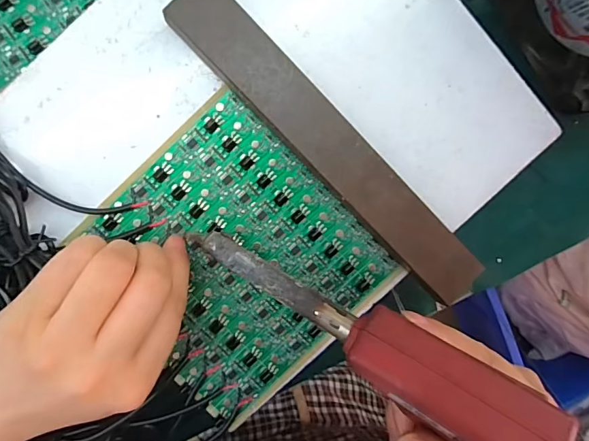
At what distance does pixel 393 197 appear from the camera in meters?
0.227

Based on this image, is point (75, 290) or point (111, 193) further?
point (111, 193)

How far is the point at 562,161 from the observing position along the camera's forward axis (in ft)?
0.928

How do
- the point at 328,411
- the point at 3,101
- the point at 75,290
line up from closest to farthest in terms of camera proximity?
the point at 75,290, the point at 3,101, the point at 328,411

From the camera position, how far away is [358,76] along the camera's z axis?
232 millimetres

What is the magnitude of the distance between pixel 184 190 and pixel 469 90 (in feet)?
0.543

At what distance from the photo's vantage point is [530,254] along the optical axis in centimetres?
29.1

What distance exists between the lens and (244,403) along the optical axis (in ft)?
0.815

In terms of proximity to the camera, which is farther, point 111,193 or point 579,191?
point 579,191

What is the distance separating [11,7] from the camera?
22.5cm

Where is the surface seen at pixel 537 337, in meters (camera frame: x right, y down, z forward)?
(0.562, 0.270, 1.024)

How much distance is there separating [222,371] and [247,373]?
14 mm

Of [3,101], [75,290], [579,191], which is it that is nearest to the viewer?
[75,290]

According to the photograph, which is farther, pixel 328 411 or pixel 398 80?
pixel 328 411

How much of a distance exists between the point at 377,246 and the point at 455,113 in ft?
0.279

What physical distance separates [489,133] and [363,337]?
143mm

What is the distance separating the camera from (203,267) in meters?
0.237

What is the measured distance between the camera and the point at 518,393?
15.9 centimetres

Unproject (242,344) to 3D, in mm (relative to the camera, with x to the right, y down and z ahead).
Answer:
(-30, 70, 245)

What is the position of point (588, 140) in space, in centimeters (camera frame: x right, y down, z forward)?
(18.8, -5.1, 28.0)

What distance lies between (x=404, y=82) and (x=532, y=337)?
1.008 m

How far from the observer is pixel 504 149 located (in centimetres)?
24.5
